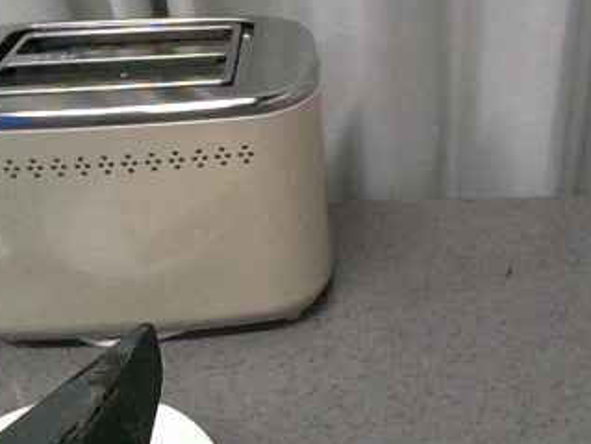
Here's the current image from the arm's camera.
How far apart are the spot at (206, 309) and the spot at (449, 132) in real space, point to point? about 30.4 cm
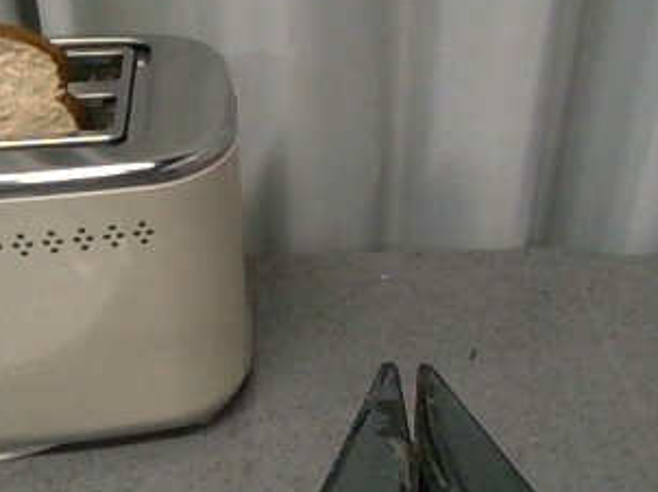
How far apart are the spot at (138, 242) and the spot at (425, 480) in real space, point to point? about 33.0 cm
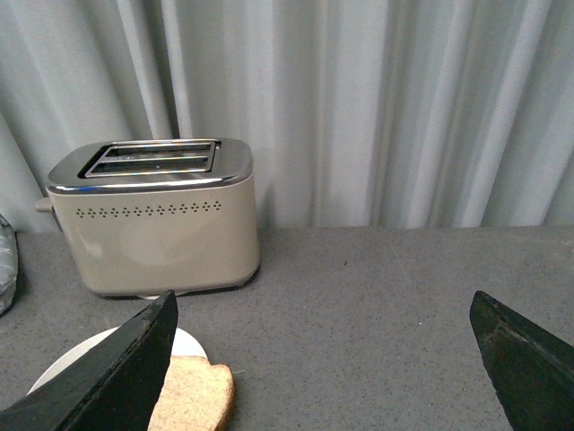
How far apart are the spot at (365, 139) and the spot at (517, 253) in real space, point to point? about 32.1 cm
